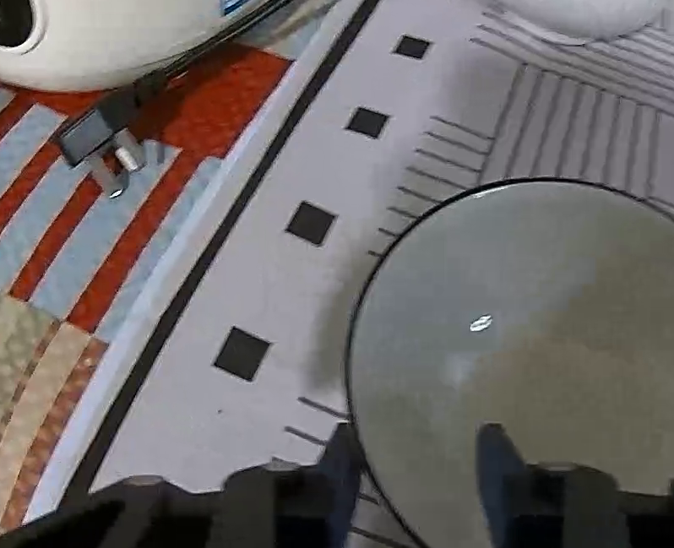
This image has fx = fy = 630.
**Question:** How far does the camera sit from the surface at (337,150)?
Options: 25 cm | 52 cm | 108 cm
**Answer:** 25 cm

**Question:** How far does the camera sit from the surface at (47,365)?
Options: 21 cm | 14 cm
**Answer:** 21 cm

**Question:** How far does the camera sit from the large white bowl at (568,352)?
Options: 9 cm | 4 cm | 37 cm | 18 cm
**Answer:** 18 cm

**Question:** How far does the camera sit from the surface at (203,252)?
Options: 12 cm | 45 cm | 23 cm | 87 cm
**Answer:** 23 cm

